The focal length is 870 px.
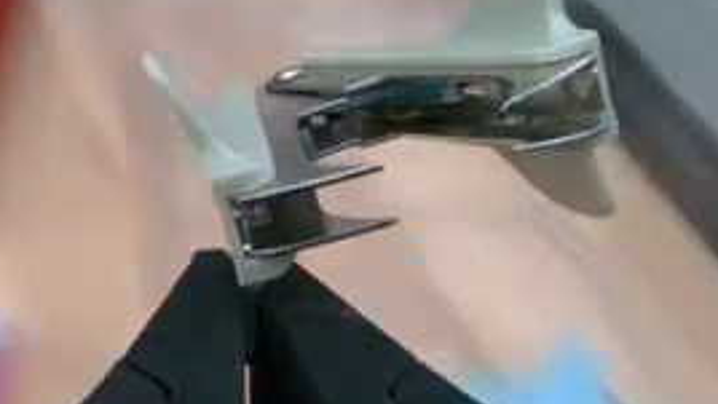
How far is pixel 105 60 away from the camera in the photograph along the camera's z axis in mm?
352

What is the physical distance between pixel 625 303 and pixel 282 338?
266mm

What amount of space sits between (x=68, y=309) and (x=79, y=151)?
0.221 ft

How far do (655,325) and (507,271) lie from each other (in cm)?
5.0

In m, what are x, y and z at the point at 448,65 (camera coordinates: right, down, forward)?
(0.011, -0.018, 0.116)

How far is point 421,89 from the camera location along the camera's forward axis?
0.12m

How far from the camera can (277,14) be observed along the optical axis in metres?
0.38

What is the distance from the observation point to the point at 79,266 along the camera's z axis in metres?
0.30

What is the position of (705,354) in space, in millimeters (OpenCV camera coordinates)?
(112, 50, 324)

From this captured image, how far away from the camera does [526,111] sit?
11.4cm

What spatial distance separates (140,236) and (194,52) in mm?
91

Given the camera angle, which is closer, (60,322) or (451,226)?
(60,322)

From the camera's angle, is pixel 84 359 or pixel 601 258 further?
pixel 601 258

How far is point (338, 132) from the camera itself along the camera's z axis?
0.11 m

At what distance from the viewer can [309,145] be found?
0.364 ft

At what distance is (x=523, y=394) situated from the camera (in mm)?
266

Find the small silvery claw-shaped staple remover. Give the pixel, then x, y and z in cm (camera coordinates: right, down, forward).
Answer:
[427, 108], at (0.8, -1.2, 11.5)
